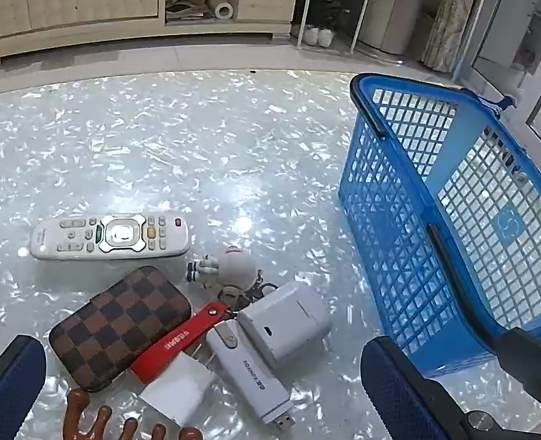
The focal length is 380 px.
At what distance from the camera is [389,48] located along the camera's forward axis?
185.4cm

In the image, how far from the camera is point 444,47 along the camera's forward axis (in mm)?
1771

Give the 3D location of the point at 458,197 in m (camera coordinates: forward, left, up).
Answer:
(0.399, -0.218, 0.027)

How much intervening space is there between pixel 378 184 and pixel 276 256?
4.52 inches

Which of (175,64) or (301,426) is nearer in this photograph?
(301,426)

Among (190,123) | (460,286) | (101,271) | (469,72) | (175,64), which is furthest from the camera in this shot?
(469,72)

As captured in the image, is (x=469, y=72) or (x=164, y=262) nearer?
(x=164, y=262)

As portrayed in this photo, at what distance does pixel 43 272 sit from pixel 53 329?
0.226 feet

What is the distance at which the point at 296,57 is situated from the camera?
1640 mm

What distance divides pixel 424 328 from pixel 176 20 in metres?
1.677

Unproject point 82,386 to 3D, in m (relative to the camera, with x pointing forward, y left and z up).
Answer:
(0.222, 0.128, -0.118)

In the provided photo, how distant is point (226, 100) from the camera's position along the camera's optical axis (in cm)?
50.1

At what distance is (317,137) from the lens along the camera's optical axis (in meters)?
0.485

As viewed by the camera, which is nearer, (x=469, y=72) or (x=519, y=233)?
(x=519, y=233)

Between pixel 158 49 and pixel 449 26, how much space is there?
1512 mm

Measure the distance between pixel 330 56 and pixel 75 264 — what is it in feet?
5.674

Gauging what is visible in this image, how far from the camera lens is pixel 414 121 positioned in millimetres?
375

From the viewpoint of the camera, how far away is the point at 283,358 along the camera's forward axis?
10.40 inches

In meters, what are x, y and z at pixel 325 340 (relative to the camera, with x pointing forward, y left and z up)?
(0.306, -0.049, -0.100)

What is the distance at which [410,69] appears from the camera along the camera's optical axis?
1.869m

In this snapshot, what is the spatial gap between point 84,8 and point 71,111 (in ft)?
4.009

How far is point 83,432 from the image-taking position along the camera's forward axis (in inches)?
8.30

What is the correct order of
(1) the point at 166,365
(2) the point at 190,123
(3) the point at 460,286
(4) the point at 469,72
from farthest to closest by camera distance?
(4) the point at 469,72, (2) the point at 190,123, (1) the point at 166,365, (3) the point at 460,286
